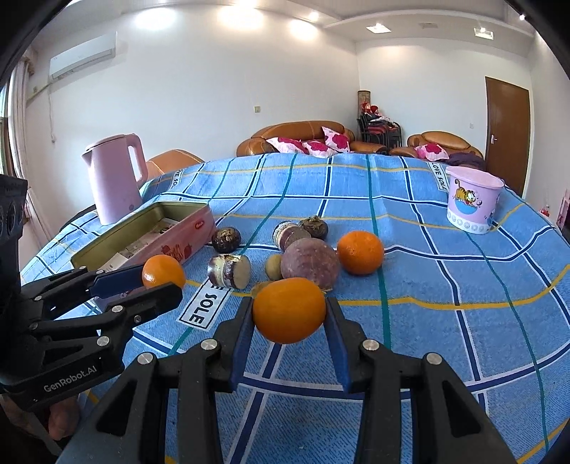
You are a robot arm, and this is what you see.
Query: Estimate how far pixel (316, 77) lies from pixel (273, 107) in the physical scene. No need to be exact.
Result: 1087 mm
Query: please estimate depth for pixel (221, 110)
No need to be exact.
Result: 2141 mm
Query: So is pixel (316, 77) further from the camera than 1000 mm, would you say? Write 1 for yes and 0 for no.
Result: 1
